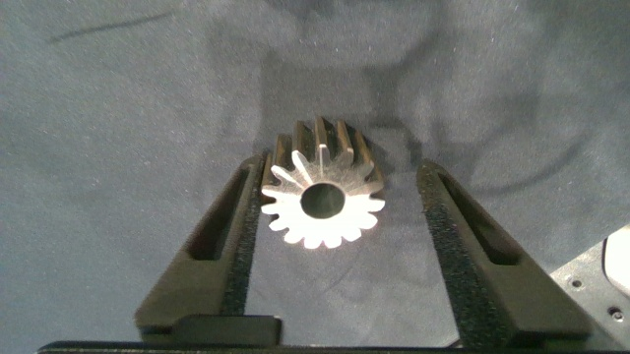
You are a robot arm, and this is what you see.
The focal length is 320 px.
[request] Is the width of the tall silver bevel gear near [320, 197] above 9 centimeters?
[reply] nope
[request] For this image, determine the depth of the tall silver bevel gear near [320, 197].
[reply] Somewhere near 11.4 centimeters.
